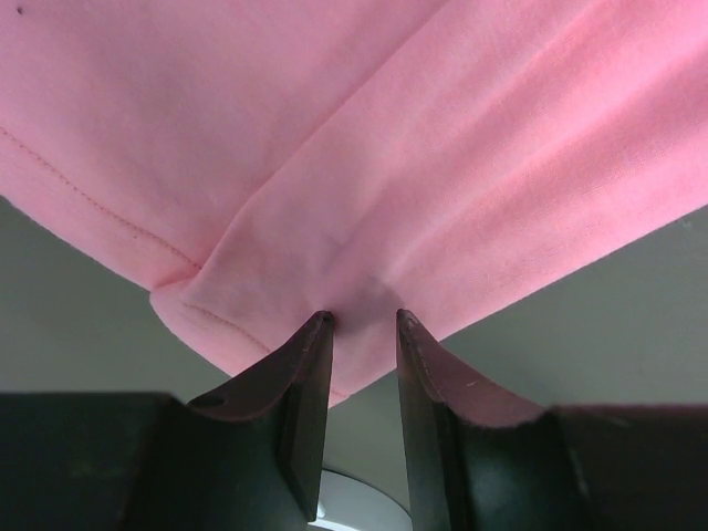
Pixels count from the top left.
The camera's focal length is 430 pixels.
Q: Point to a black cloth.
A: No black cloth in view, so I can't say.
Q: what depth is the spot at (634, 147) at
A: 0.107m
